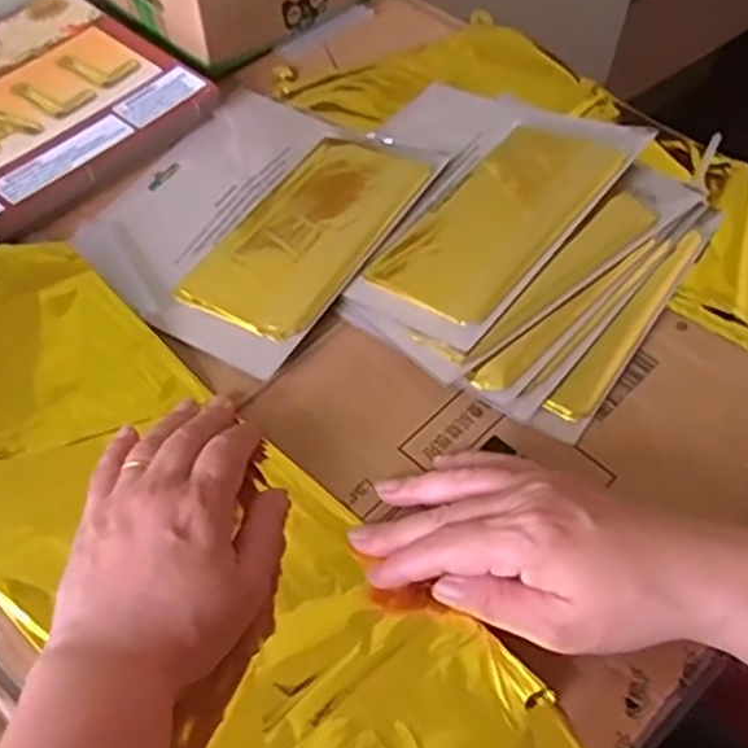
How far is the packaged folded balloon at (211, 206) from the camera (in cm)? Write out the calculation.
Edge pixels: (148, 324), (341, 131)
True size: about 15.9 cm
Size in pixels = sqrt((341 - 148)^2 + (324 - 131)^2) = 273 px
Focal length: about 810 px
Distance = focal length * true size / size in pixels = 810 * 15.9 / 273 = 47.2 cm
